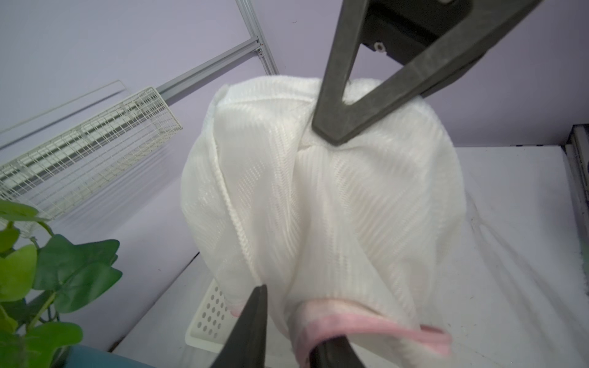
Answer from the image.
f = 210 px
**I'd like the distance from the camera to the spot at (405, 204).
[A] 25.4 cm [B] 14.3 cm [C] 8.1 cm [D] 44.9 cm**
[C] 8.1 cm

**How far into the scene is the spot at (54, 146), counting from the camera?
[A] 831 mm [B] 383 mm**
[B] 383 mm

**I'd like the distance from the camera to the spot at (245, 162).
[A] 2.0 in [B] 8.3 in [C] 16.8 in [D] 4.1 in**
[D] 4.1 in

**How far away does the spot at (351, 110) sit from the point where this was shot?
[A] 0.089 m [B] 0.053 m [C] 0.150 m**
[A] 0.089 m

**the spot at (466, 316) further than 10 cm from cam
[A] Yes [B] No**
[A] Yes

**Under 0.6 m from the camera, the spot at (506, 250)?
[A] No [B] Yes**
[B] Yes

